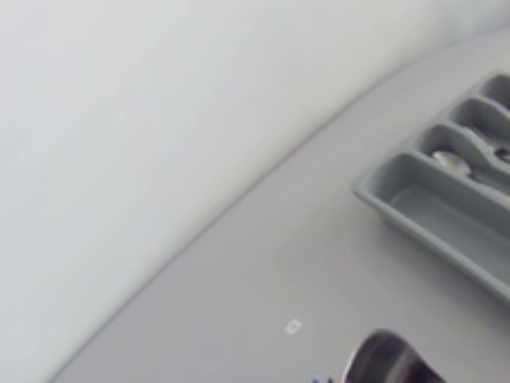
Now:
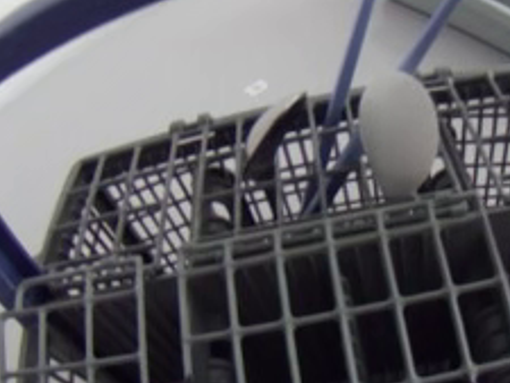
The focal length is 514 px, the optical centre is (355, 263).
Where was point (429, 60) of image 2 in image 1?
[412, 291]
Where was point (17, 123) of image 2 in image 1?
[119, 342]
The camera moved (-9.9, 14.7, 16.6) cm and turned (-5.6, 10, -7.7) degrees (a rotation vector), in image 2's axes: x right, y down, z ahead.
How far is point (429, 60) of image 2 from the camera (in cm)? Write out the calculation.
In image 1: (412, 291)
Lens distortion: too large to triangulate
Estimated depth ≈ 40.2 cm
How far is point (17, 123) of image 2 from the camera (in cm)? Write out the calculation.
In image 1: (119, 342)
Lens distortion: too large to triangulate
Estimated depth ≈ 45.0 cm
